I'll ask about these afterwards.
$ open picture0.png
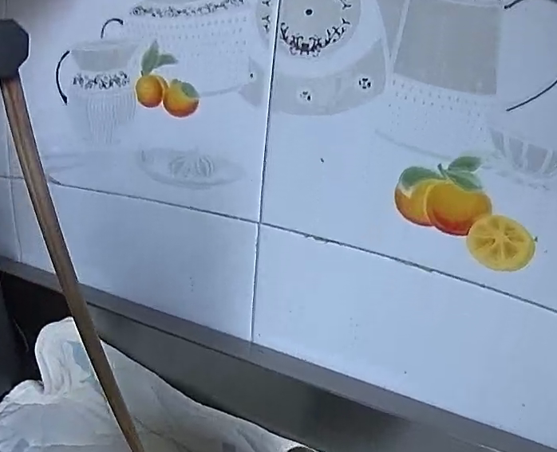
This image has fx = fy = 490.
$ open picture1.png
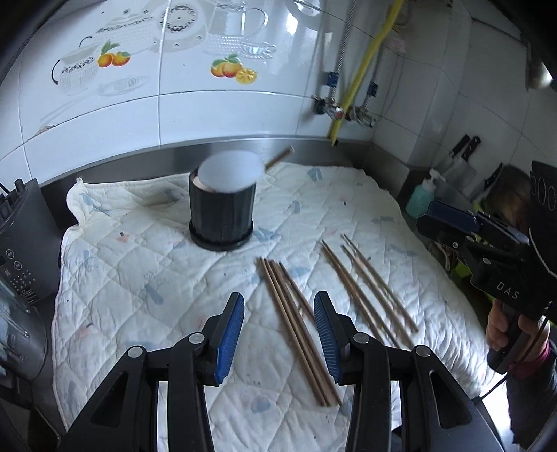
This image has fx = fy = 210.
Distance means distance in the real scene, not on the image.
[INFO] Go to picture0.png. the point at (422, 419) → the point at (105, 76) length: 398 mm
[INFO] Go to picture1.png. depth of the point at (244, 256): 346 mm
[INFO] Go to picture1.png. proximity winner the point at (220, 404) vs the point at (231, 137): the point at (220, 404)
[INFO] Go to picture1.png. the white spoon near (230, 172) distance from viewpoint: 212 mm
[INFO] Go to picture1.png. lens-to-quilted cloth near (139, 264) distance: 290 mm
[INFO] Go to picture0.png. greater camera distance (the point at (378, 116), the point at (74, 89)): the point at (74, 89)
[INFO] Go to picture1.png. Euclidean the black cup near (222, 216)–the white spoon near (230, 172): 104 mm
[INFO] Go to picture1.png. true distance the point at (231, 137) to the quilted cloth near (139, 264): 325 mm
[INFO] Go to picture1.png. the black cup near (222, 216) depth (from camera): 305 mm
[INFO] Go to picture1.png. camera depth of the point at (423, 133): 500 mm
